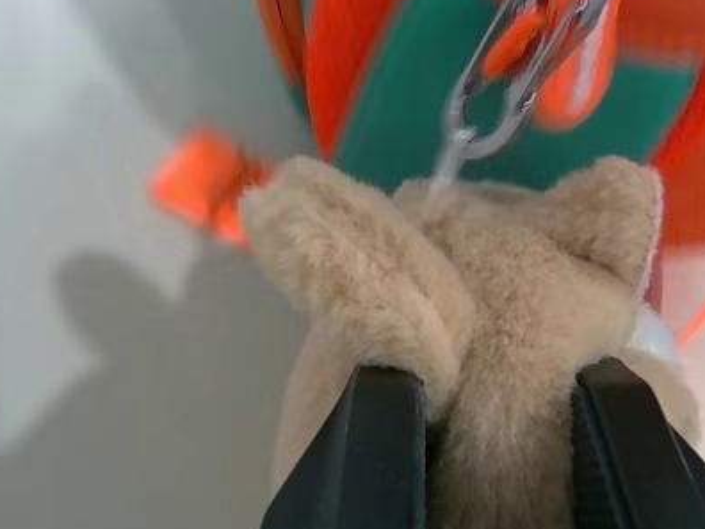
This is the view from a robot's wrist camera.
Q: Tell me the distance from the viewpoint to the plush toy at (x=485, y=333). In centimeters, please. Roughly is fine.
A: 8 centimeters
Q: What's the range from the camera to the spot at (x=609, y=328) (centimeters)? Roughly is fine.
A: 9 centimeters
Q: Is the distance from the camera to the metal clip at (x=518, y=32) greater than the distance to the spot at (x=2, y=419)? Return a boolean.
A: False
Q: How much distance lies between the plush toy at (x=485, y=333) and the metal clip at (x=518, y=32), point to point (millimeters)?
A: 41 millimeters
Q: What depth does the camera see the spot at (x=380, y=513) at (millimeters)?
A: 62 millimeters
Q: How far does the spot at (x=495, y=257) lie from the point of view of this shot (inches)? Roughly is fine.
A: 4 inches
